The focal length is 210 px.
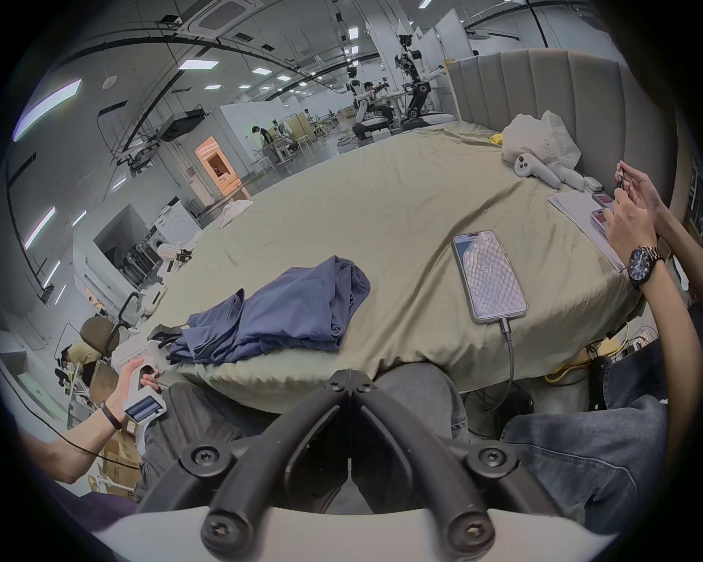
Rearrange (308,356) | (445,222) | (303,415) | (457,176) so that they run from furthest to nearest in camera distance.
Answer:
(457,176)
(445,222)
(308,356)
(303,415)

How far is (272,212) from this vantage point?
73.9 centimetres

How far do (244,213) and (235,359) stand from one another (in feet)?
2.83

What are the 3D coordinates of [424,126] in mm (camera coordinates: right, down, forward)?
(890, -1884, 1976)

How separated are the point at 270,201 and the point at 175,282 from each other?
0.61 metres

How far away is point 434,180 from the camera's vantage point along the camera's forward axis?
451mm

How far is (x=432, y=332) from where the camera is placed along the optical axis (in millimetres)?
229

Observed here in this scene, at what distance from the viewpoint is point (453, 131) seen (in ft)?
2.25

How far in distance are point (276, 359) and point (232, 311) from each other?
140 millimetres

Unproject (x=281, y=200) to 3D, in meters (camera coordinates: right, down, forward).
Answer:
(-0.292, -0.337, 0.796)

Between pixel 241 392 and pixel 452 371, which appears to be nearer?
pixel 452 371

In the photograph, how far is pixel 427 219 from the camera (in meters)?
0.36

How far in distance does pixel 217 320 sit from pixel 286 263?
0.19 metres

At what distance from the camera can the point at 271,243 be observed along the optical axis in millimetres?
545

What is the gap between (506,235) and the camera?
271 mm

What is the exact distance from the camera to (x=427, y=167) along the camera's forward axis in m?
0.52

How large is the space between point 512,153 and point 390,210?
1.272ft

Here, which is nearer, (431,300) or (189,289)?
(431,300)

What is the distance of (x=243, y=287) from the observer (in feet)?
1.48

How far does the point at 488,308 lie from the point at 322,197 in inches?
22.53

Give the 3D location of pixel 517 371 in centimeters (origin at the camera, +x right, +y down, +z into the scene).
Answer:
(23.0, 12.5, 20.9)

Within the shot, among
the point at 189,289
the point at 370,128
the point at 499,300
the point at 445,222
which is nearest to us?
the point at 499,300

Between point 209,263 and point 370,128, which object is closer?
point 209,263
